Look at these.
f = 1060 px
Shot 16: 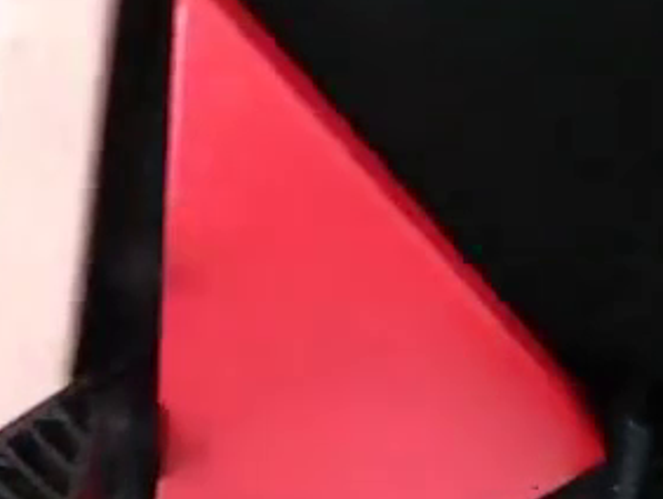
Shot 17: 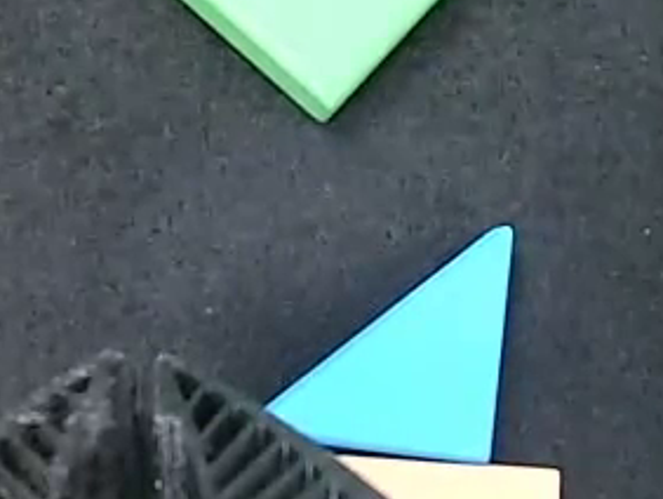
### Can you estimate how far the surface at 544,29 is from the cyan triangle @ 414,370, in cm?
Best guess: 5.9 centimetres.

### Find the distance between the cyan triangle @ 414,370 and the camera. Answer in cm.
I'd estimate 15.1 centimetres.

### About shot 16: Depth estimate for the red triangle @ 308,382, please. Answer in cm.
Looks like 11.4 centimetres.

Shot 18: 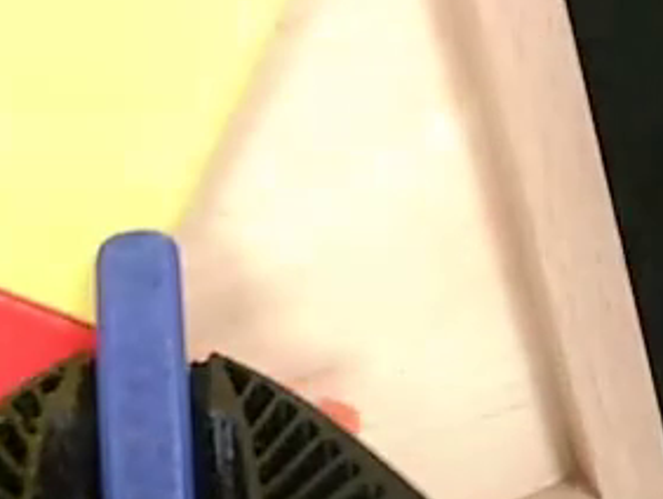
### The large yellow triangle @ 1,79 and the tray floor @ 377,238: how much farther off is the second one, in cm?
Around 2.0 centimetres deeper.

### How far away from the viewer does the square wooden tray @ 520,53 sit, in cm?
About 13.4 centimetres from the camera.

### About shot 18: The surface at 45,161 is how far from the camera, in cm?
It's about 12.2 centimetres away.

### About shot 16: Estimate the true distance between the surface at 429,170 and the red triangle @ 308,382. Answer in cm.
Looks like 2.6 centimetres.

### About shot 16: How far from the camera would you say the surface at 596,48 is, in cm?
It's roughly 10.1 centimetres from the lens.

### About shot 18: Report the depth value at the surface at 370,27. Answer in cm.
Roughly 13.0 centimetres.

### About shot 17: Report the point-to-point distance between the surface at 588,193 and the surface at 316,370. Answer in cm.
Best guess: 5.2 centimetres.

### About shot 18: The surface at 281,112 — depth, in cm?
Around 13.0 centimetres.

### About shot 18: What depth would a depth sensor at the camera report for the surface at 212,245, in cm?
Depth: 13.4 centimetres.

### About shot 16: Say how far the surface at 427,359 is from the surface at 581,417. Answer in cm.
It's about 1.9 centimetres.

